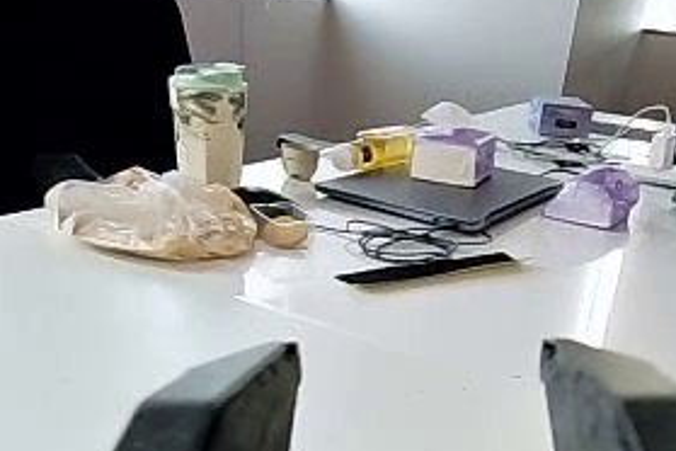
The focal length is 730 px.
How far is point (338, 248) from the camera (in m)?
0.74
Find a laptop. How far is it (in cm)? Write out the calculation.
Pixel: (384, 190)
Edges: (347, 201), (541, 201)
Span in pixels = 541 - 347 = 194 px
Actual span ≈ 25.2 cm
Depth = focal length · actual span / span in pixels = 730 · 25.2 / 194 = 94.8 cm
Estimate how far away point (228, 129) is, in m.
0.81
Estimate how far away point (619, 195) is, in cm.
91.3
